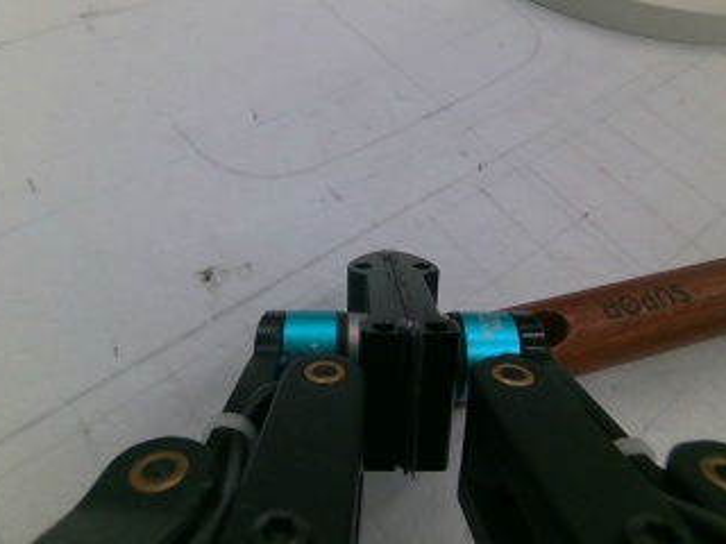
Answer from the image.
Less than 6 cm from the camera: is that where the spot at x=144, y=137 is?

nope

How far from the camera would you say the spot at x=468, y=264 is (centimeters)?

about 13.3 cm

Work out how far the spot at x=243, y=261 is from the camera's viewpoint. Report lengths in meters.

about 0.125 m

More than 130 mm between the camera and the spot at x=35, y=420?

nope

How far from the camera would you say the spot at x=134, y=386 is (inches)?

about 4.2 in

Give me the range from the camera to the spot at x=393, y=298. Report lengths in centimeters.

about 8.5 cm

